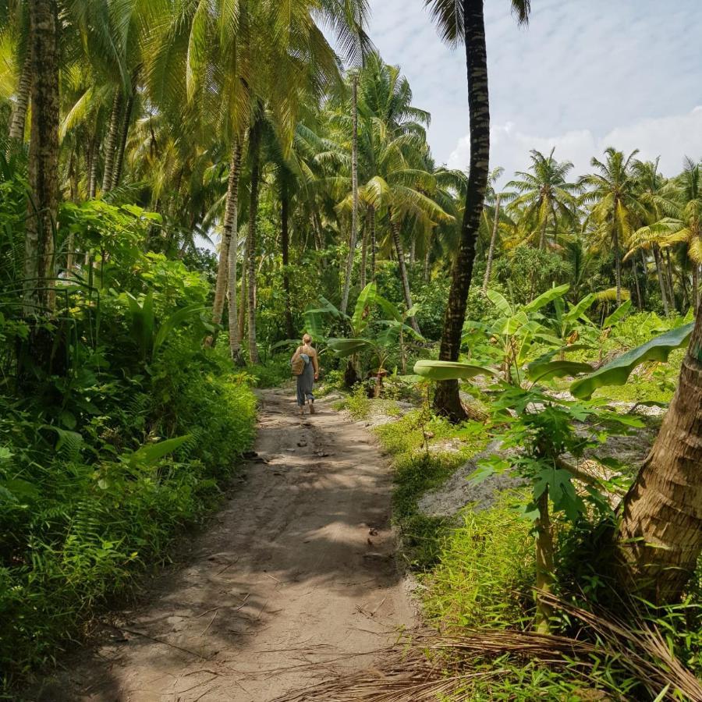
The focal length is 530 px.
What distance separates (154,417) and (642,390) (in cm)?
876

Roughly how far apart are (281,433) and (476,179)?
5.10 metres

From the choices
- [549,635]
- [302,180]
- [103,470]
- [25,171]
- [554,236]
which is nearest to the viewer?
[549,635]

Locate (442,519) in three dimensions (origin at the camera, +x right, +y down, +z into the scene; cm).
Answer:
(82, 151, 473)

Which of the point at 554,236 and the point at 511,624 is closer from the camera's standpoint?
the point at 511,624

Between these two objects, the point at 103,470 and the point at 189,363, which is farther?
the point at 189,363

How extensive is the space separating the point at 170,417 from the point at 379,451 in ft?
10.4

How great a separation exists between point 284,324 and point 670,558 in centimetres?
2322

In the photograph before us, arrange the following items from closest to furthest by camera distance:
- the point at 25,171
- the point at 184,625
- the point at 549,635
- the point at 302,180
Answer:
the point at 549,635 → the point at 184,625 → the point at 25,171 → the point at 302,180

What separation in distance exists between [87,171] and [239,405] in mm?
16537

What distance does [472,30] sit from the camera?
746cm

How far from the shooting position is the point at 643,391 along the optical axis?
10.1m

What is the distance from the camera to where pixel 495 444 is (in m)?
6.39

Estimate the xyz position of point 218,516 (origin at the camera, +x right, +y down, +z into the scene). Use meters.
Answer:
(-1.34, 1.67, 5.34)

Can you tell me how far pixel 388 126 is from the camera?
901 inches

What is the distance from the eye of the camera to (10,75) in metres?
14.6

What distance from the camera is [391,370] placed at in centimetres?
1452

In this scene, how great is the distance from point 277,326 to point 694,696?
23.9 meters

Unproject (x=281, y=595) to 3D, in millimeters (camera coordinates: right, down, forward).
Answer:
(-509, 1783, 3867)

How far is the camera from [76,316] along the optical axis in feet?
17.3

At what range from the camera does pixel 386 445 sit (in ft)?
25.7

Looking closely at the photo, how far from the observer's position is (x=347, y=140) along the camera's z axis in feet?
78.6

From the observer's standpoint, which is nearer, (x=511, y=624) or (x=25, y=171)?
(x=511, y=624)
